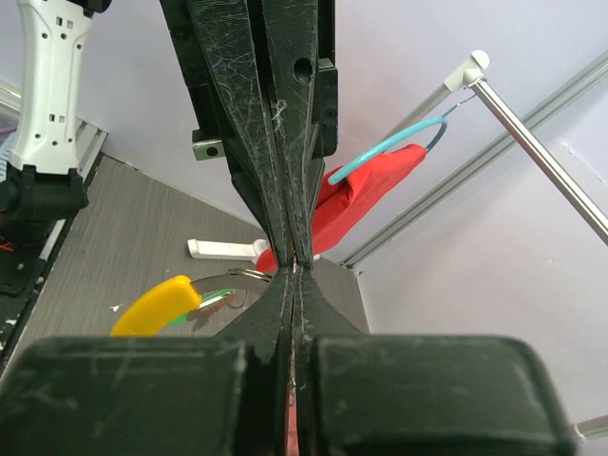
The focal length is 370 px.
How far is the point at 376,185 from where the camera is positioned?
57.8cm

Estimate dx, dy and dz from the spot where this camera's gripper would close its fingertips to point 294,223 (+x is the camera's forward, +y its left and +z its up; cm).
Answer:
(0.1, -0.1, 2.1)

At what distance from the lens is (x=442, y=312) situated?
833mm

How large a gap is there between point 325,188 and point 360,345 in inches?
18.91

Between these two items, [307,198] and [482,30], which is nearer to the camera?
[307,198]

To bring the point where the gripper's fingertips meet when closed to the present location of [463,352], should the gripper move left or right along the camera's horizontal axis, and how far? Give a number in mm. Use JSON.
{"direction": "right", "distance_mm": 17}

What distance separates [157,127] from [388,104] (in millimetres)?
476

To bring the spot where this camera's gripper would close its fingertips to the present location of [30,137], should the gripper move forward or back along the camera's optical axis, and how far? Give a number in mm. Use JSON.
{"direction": "forward", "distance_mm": 274}

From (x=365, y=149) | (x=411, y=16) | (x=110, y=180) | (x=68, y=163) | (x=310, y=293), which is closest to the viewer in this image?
(x=310, y=293)

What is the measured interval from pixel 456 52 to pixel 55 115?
0.68m

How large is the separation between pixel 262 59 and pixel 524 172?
82.5cm

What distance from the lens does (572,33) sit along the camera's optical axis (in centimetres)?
70.1

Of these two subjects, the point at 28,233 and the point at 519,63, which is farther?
the point at 519,63

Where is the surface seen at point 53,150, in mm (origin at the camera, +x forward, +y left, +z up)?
(441, 293, 98)

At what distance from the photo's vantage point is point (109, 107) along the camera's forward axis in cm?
71.0

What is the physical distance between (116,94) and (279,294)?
2.382 ft

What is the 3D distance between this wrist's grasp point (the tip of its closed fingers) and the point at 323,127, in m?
0.08

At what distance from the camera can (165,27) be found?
618mm

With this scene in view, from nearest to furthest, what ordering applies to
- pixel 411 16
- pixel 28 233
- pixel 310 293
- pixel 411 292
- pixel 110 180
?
pixel 310 293 < pixel 28 233 < pixel 411 16 < pixel 110 180 < pixel 411 292

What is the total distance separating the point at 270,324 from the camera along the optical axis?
8.8 centimetres

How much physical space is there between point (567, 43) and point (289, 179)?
84.0 cm

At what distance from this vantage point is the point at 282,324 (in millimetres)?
89

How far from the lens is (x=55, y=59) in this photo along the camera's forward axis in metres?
0.41

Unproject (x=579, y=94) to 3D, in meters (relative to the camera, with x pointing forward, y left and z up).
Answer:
(0.752, -0.571, 0.281)

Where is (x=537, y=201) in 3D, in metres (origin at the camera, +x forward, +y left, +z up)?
(0.757, -0.488, 0.062)

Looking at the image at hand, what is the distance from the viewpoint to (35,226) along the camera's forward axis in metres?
0.49

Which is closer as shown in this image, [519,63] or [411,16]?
[411,16]
